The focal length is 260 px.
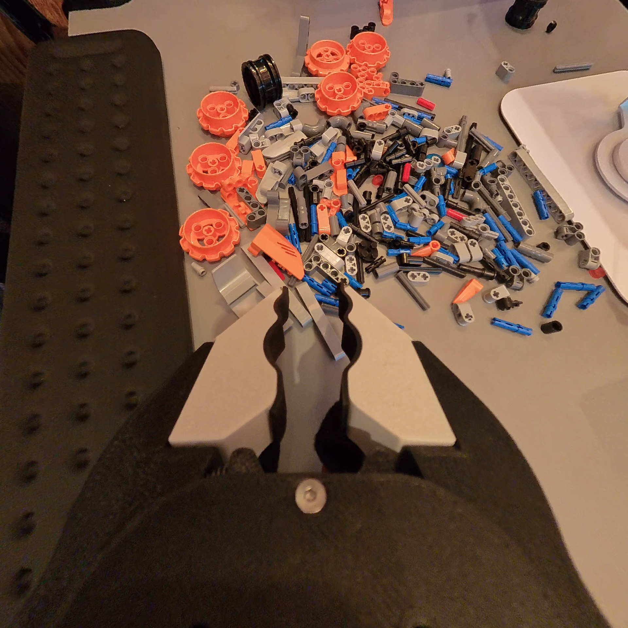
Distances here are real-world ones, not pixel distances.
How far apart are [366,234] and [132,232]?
15.3cm

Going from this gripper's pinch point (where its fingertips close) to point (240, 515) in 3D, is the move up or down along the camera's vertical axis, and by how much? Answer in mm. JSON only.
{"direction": "down", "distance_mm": 51}

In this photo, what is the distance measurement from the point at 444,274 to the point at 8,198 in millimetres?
305

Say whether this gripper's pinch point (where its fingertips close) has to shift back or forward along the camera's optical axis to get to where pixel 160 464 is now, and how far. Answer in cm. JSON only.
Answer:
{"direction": "back", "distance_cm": 9.5}

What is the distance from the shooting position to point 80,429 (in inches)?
5.15

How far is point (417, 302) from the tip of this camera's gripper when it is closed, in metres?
0.074

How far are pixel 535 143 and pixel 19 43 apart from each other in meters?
0.702

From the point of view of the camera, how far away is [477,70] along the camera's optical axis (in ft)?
0.828

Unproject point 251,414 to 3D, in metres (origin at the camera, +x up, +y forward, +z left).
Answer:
(-0.026, 0.068, 0.016)

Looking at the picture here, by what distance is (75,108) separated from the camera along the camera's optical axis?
0.634ft

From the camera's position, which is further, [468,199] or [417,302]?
[468,199]

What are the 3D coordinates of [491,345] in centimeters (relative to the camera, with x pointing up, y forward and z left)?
(-2.1, 17.2, -11.6)

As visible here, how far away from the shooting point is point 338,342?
16.6 cm

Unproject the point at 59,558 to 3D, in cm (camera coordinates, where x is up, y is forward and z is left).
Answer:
(-4.1, 4.4, 4.3)

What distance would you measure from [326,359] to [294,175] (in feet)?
0.446

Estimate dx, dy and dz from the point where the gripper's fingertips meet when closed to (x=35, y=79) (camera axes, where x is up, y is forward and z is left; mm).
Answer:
(163, 47, 212)

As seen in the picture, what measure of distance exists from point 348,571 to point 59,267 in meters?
0.205

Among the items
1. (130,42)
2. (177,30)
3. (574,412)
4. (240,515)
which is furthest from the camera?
(177,30)

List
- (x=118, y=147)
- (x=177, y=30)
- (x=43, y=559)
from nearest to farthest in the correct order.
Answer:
1. (x=43, y=559)
2. (x=118, y=147)
3. (x=177, y=30)

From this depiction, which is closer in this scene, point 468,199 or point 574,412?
point 574,412

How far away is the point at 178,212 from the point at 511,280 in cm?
23.8

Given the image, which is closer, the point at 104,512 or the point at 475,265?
the point at 104,512

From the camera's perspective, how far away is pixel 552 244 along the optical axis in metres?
0.197

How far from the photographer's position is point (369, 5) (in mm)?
277

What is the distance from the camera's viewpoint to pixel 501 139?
0.227 metres

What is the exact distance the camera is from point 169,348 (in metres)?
0.149

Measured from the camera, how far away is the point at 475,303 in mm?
181
